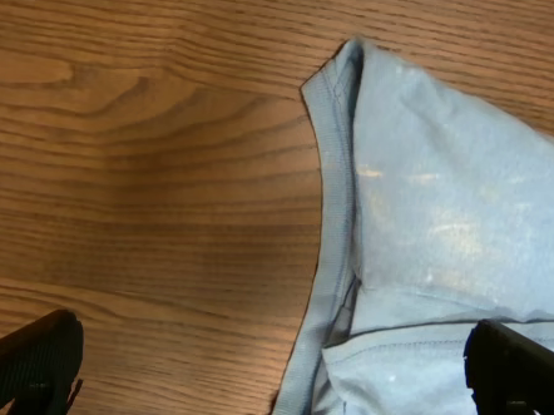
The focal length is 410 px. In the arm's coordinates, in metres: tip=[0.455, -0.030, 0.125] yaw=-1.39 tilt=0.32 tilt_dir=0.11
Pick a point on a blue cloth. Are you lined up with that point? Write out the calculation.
Blue cloth: at (494, 222)
Where the gripper would land: (269, 221)
Gap right in the image ≈ 0.120 m
Gap up in the image ≈ 0.001 m
Image right, in the arm's axes = (cos(yaw), sin(yaw)) = (cos(-1.39), sin(-1.39)) = (0.180, -0.984)
Image up, in the arm's axes = (-sin(yaw), cos(yaw)) = (0.984, 0.180)
Move = gap right × image right + gap up × image up = 0.120 × (0.180, -0.984) + 0.001 × (0.984, 0.180) = (0.023, -0.118) m
Target = tip + move = (0.455, -0.030) + (0.023, -0.118) = (0.478, -0.148) m
Length of the move = √(0.023² + (-0.118)²) = 0.120 m
Lined up (within 0.02 m)? 0.120 ≥ 0.02, so no
